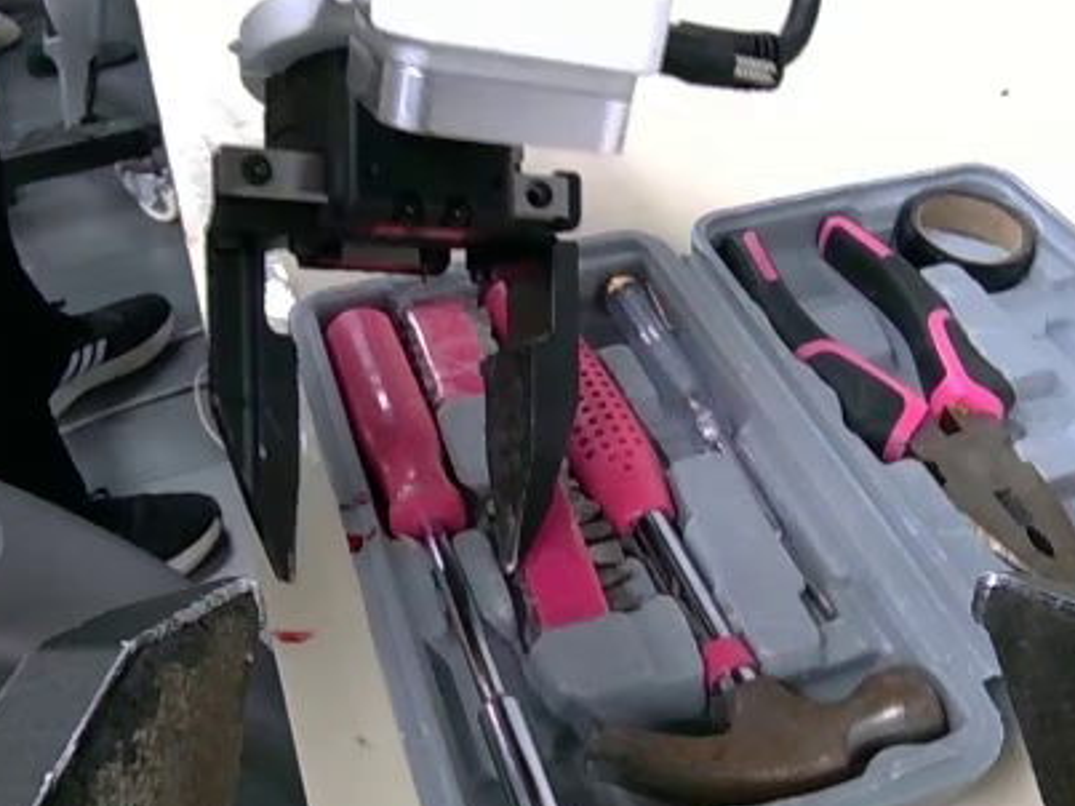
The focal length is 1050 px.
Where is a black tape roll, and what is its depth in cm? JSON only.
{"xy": [937, 214], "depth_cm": 34.3}
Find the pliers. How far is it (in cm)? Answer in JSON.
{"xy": [950, 425], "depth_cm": 27.7}
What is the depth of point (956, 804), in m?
0.225
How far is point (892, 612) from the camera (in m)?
0.234
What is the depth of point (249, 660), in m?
0.101
